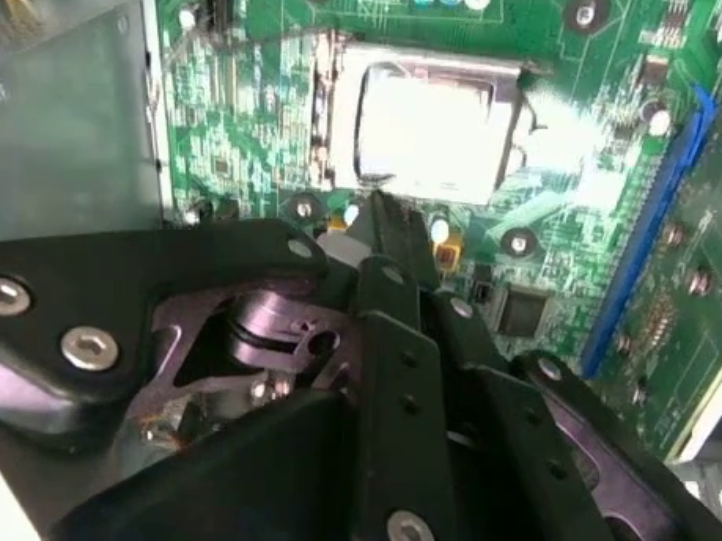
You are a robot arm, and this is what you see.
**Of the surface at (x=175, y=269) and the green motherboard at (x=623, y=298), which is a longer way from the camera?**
Looks like the green motherboard at (x=623, y=298).

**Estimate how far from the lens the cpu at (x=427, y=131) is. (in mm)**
I'd say 191 mm.

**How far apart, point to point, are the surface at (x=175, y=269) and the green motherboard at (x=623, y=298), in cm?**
Somewhere around 16.3 cm.

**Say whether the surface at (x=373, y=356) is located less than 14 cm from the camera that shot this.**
Yes

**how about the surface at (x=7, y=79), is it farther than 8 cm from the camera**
Yes

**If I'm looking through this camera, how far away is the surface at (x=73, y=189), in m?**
I'd say 0.175 m.

